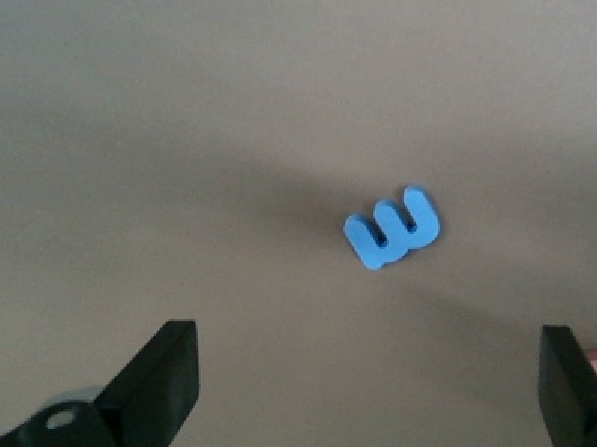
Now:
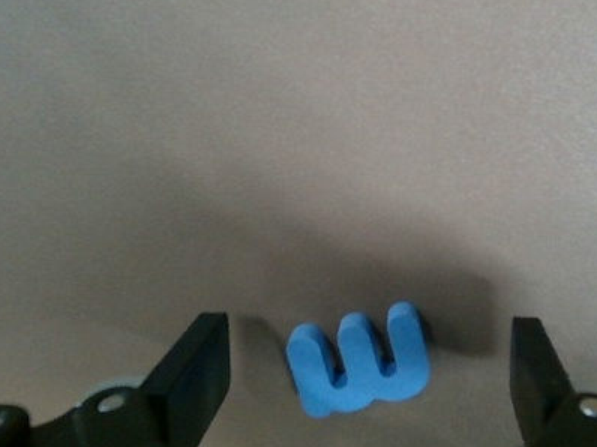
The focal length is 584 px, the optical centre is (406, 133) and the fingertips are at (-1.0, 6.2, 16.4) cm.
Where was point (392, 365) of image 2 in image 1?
[414, 225]
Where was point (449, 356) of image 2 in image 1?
[451, 209]
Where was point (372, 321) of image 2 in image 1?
[394, 202]
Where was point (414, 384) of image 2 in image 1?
[432, 233]
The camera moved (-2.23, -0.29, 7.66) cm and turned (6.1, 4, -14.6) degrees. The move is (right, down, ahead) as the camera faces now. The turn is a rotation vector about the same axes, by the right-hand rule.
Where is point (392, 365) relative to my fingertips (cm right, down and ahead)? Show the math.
In image 1: (414, 225)
Lens distortion: small
With the camera's turn undone = (414, 225) rotated by (-6.1, -4, 14.6) degrees = (341, 284)
Disparity in y = 284 - 365 = -81 px
Pixels from centre = 284 - 133 = 151 px
Depth = (focal length * move down - pixels from centre * move ahead) / disparity = (584 * (-0.29) - 151 * 7.66) / (-81) = (-169.36 - 1156.66) / (-81) = -1326.02 / (-81) = 16.4 cm
Right of the camera = (x - centre x) * depth / focal length = (392 - 406) * 16.4 / 584 = -0.4 cm
Down from the camera = (y - centre y) * depth / focal length = (365 - 133) * 16.4 / 584 = 6.5 cm
Offset = (right, down, depth) - fingertips = (-0.4, 6.5, 16.4) - (-1.0, 6.2, 16.4) = (0.6, 0.3, 0.0) cm
Between the fingers? yes
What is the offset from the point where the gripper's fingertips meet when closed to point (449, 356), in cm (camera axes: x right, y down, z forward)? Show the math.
In image 1: (451, 209)
Lens distortion: small
With the camera's turn undone = (451, 209) rotated by (-6.1, -4, 14.6) degrees = (382, 276)
Disparity in y = 276 - 356 = -80 px
Pixels from centre = 276 - 133 = 143 px
Depth = (focal length * move down - pixels from centre * move ahead) / disparity = (584 * (-0.29) - 143 * 7.66) / (-80) = (-169.36 - 1095.38) / (-80) = -1264.74 / (-80) = 15.8 cm
Right of the camera = (x - centre x) * depth / focal length = (449 - 406) * 15.8 / 584 = 1.2 cm
Down from the camera = (y - centre y) * depth / focal length = (356 - 133) * 15.8 / 584 = 6.0 cm
Offset = (right, down, depth) - fingertips = (1.2, 6.0, 15.8) - (-1.0, 6.2, 16.4) = (2.2, -0.2, -0.6) cm
Between the fingers? maybe
